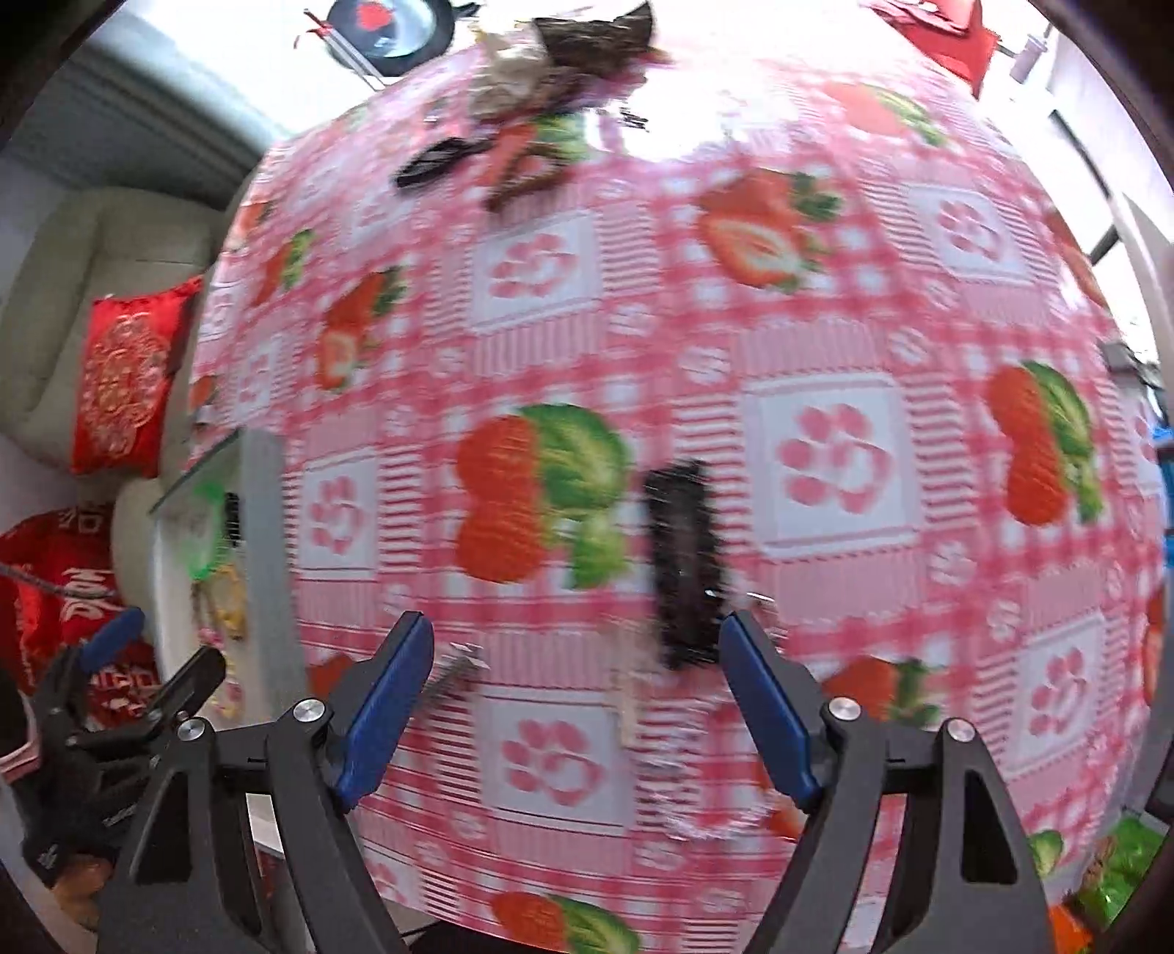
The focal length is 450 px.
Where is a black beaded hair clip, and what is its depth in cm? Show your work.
Position in the image: (687, 571)
Endpoints: (676, 464), (698, 663)
Apparent span = sqrt((698 - 676)^2 + (663 - 464)^2) = 200 px
Real span: about 7.9 cm
Distance = focal length * real span / apparent span = 450 * 7.9 / 200 = 17.8 cm
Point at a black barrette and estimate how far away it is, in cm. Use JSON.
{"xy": [450, 150], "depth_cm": 25.5}
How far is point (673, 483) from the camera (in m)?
0.178
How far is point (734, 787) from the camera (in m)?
0.152
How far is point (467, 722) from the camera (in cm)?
19.5
